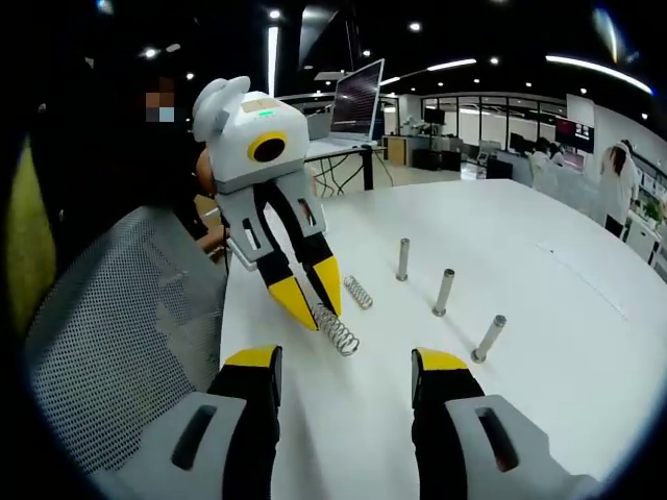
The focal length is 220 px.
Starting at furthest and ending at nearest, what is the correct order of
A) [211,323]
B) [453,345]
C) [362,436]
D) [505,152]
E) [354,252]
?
[505,152], [354,252], [211,323], [453,345], [362,436]

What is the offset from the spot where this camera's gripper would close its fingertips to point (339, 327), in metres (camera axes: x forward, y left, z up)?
(0.027, 0.006, 0.009)

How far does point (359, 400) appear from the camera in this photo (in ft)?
0.52

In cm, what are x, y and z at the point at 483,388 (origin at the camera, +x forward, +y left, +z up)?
(14.4, -12.9, -12.2)

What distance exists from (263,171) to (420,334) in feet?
0.70

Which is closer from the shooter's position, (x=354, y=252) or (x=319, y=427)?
(x=319, y=427)

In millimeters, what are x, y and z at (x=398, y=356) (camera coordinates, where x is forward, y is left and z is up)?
(192, -55, -99)

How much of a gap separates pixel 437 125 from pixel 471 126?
1410 mm

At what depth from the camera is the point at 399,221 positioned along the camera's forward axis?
1.477 ft

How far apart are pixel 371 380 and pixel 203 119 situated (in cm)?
24.4

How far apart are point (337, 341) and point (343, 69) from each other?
5580 mm

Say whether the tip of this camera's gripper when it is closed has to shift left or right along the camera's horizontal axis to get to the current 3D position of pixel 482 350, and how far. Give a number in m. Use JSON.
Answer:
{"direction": "right", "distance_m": 0.127}

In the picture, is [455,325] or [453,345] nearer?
[453,345]

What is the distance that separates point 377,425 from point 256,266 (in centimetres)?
16.0

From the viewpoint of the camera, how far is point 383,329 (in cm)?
22.3

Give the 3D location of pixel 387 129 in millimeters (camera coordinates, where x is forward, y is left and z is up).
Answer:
(5199, -1219, 3364)

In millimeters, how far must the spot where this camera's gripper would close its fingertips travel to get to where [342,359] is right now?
81

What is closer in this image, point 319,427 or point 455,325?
point 319,427

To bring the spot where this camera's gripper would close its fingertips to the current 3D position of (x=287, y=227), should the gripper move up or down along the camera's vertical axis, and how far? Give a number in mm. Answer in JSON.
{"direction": "up", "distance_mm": 85}

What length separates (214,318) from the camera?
25.3 cm

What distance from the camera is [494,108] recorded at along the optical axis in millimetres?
3574

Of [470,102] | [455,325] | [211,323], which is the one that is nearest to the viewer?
[455,325]

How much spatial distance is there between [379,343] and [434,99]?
682.5 centimetres

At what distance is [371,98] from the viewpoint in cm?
46.4

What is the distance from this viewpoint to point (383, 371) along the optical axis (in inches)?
7.12

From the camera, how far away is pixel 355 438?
0.13 metres

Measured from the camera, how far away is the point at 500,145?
12.399ft
